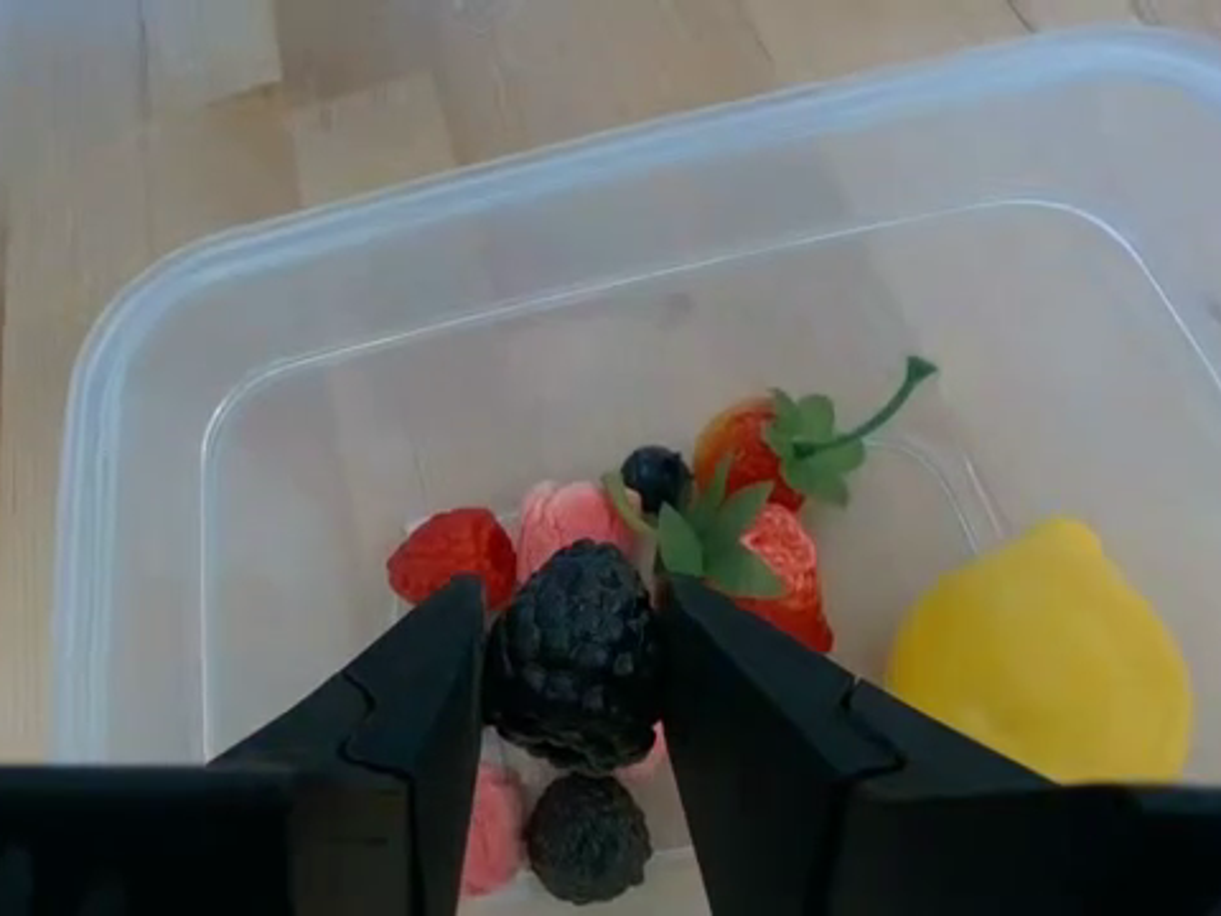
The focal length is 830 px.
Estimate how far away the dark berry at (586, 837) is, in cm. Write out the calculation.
True size ≈ 2.2 cm
Edges: (528, 847), (646, 828)
Size in the image = √((646 − 528)² + (847 − 828)²) = 120 px
Depth = focal length × true size / size in the image = 830 × 2.2 / 120 = 15.2 cm
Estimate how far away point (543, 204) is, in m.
0.225
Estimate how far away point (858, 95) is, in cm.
22.3
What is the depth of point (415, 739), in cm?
6.4
